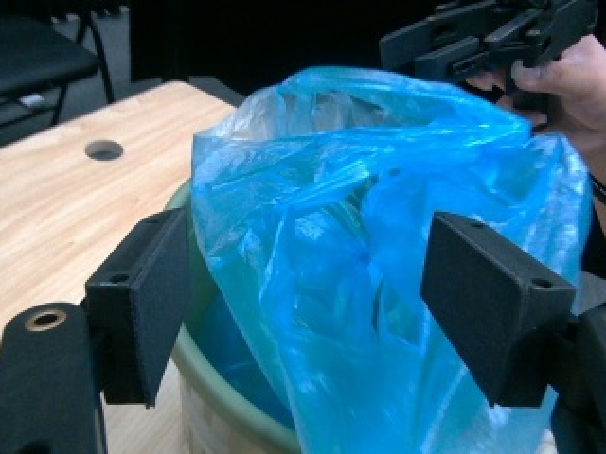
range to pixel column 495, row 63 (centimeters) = 27
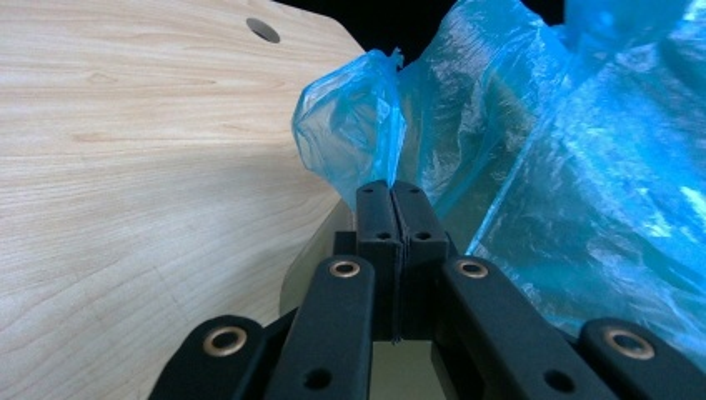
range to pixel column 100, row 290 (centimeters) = 19
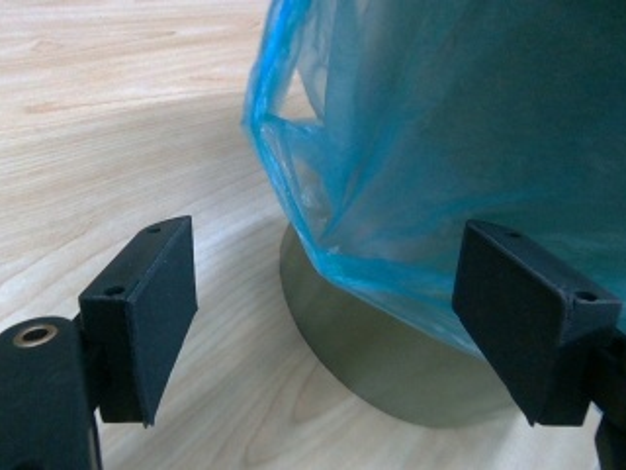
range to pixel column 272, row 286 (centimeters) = 23
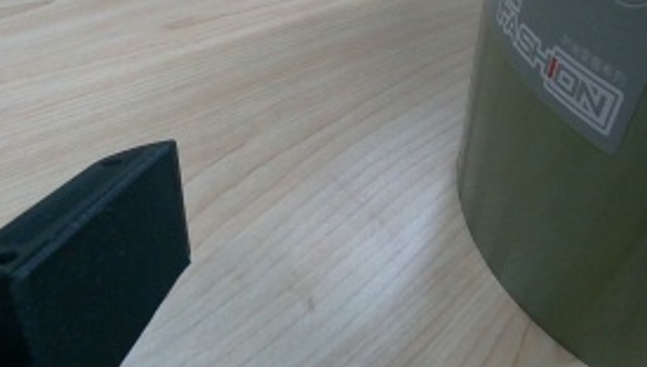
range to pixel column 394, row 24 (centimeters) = 27
